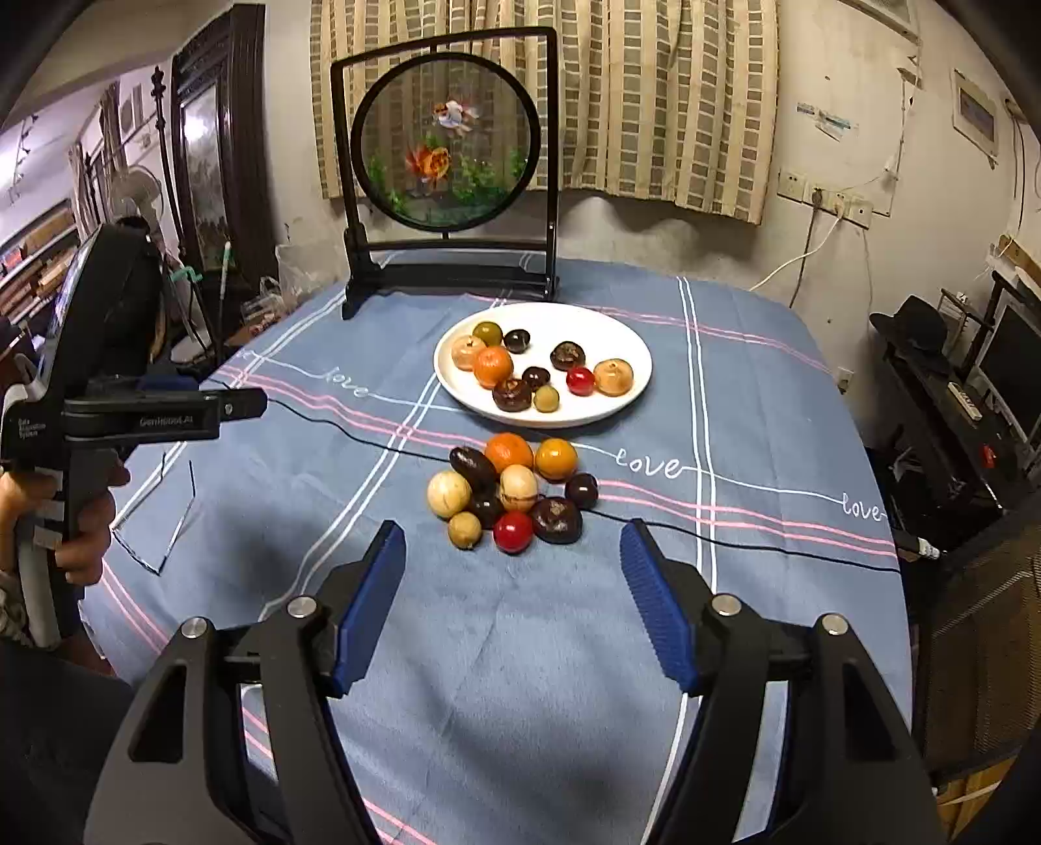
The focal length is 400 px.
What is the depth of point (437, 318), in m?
0.593
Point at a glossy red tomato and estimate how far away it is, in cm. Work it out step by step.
Position in the image: (514, 529)
Endpoints: (513, 511), (513, 553)
Span in pixels = 553 - 511 = 42 px
Real span ≈ 3.3 cm
Distance from the camera = focal length * real span / span in pixels = 400 * 3.3 / 42 = 31.4 cm
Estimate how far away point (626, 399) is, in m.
0.395
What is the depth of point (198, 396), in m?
0.141
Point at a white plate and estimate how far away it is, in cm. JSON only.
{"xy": [551, 324], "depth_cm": 54.6}
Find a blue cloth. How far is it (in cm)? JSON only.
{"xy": [514, 711], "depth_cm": 21.0}
